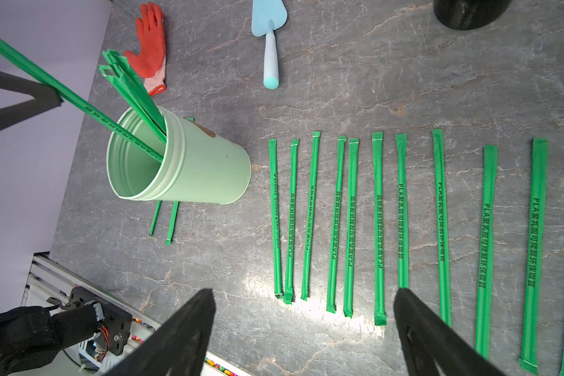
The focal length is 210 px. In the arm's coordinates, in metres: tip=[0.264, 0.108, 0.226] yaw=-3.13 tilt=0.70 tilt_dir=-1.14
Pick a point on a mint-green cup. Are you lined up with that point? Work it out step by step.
Mint-green cup: pixel (203, 171)
Where the gripper would land if it went straight down: (352, 248)
Error right in the image: about -0.175 m
Error up in the image: about 0.091 m
Image right, in the arm's axes = (cos(yaw), sin(yaw)) = (cos(-3.13), sin(-3.13)) = (-1.000, -0.012)
Image up, in the arm's axes = (-sin(yaw), cos(yaw)) = (0.012, -1.000)
Move = error right * image right + error up * image up = -0.175 * (-1.000, -0.012) + 0.091 * (0.012, -1.000) = (0.176, -0.089) m
Goal = tip + move = (0.264, 0.108) + (0.176, -0.089) = (0.440, 0.019) m
Length of the move = sqrt(0.176^2 + (-0.089)^2) = 0.197 m
Lined up (within 0.02 m)? 0.197 >= 0.02, so no
